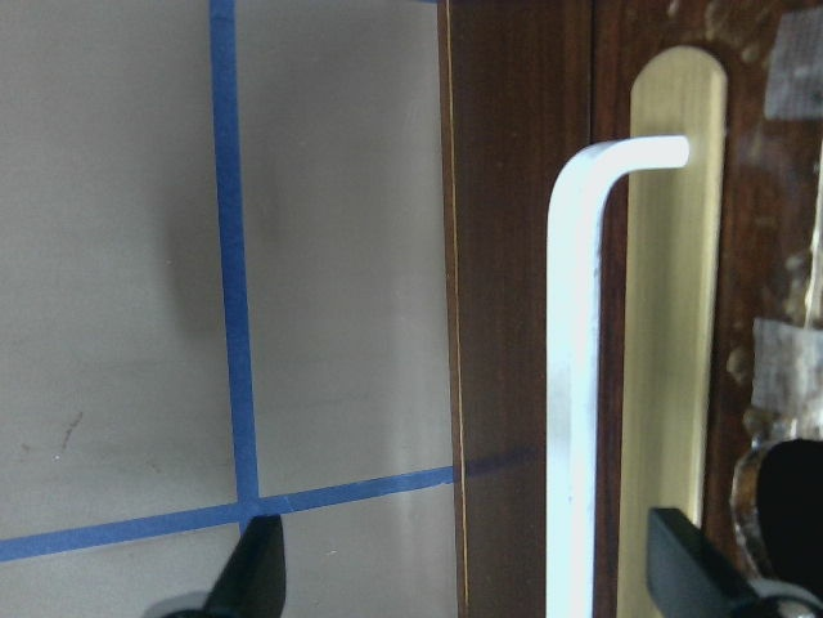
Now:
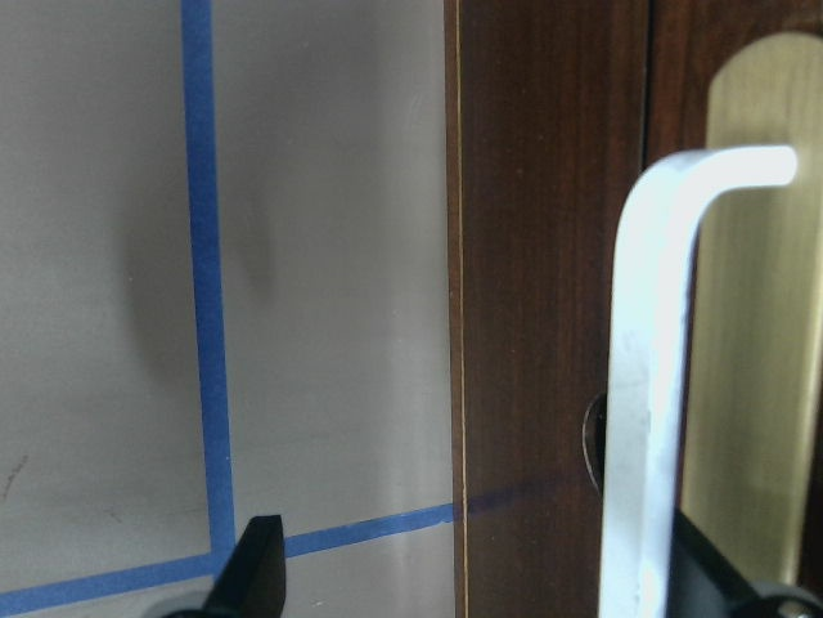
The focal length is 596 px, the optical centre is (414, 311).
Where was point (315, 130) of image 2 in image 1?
[325, 133]
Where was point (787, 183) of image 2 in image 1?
[683, 165]
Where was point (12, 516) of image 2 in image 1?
[70, 465]
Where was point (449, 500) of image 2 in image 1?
[449, 463]
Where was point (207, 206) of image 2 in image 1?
[233, 200]
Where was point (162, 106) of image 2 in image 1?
[195, 114]
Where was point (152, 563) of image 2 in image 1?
[187, 510]
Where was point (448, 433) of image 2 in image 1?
[447, 402]
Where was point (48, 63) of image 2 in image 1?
[100, 80]
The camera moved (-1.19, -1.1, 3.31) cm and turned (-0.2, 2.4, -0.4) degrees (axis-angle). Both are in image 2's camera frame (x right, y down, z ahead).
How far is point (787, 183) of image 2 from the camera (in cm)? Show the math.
In image 1: (683, 165)
Lens distortion: small
With the camera's turn undone = (683, 165) rotated by (0.2, -2.4, 0.4) degrees = (655, 167)
Parallax in x = 655 - 787 = -132 px
Pixels from centre = 655 - 414 = 241 px
Depth = (focal length × move right - pixels from centre × move ahead) / parallax = (596 × (-1.19) - 241 × 3.31) / (-132) = (-709.24 - 797.71) / (-132) = -1506.95 / (-132) = 11.4 cm
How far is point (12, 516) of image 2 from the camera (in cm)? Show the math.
In image 1: (70, 465)
Lens distortion: small
With the camera's turn undone = (70, 465) rotated by (0.2, -2.4, 0.4) degrees = (35, 464)
Parallax in y = 464 - 516 = -52 px
Pixels from centre = 464 - 311 = 153 px
Depth = (focal length × move down - pixels from centre × move ahead) / parallax = (596 × (-1.1) - 153 × 3.31) / (-52) = (-655.6 - 506.43) / (-52) = -1162.03 / (-52) = 22.3 cm
